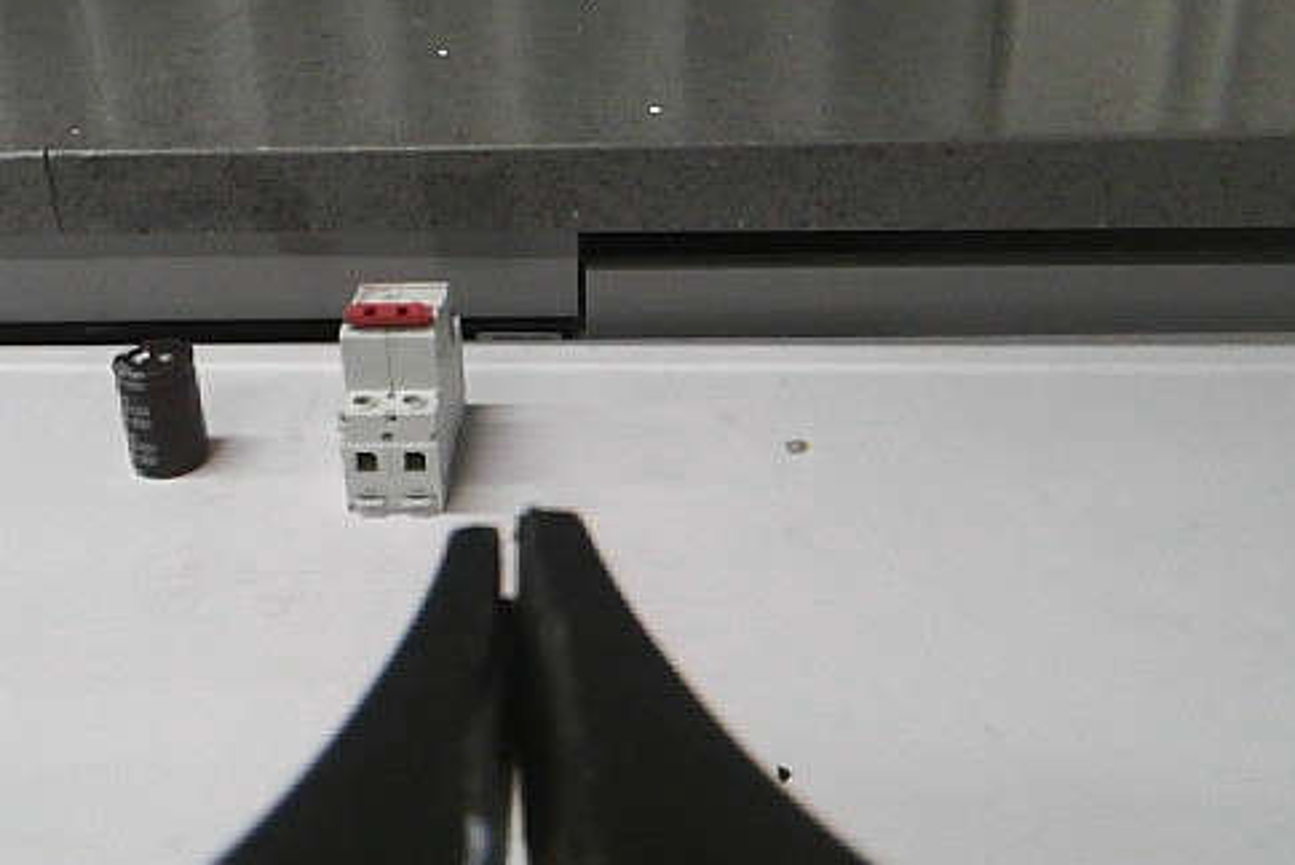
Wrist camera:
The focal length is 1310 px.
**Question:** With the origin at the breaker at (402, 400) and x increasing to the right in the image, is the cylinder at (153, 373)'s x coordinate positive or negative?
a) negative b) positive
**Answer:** a

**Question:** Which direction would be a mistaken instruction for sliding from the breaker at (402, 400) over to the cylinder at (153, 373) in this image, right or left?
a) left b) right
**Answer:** b

